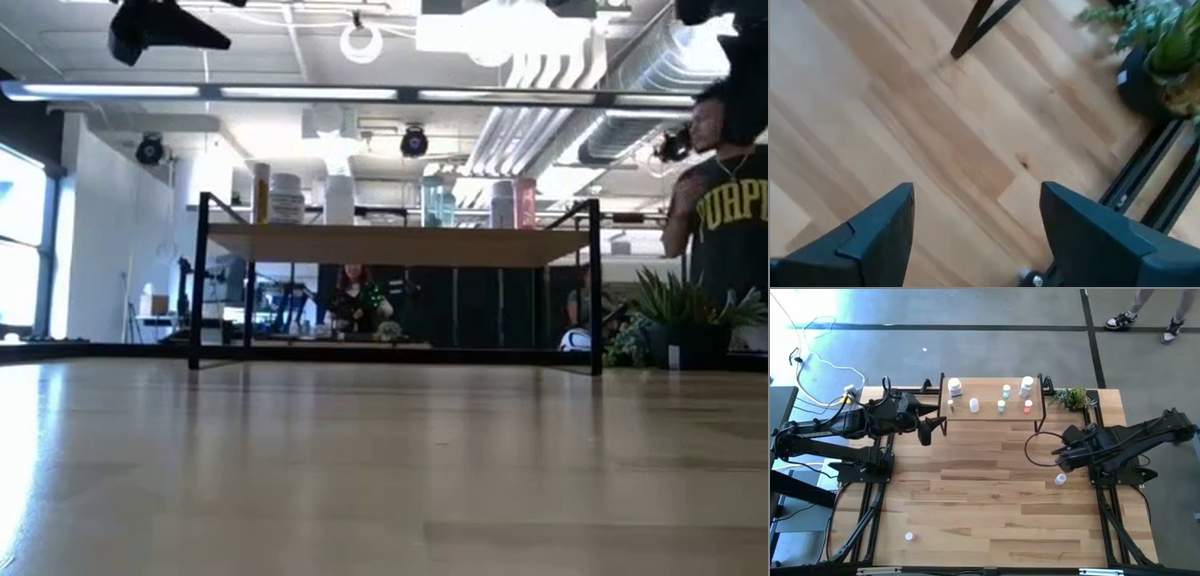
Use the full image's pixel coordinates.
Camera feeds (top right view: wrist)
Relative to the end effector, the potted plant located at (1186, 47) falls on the right.
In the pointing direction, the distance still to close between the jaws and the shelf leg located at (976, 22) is 22 cm.
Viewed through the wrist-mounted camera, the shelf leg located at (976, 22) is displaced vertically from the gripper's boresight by 6 cm up.
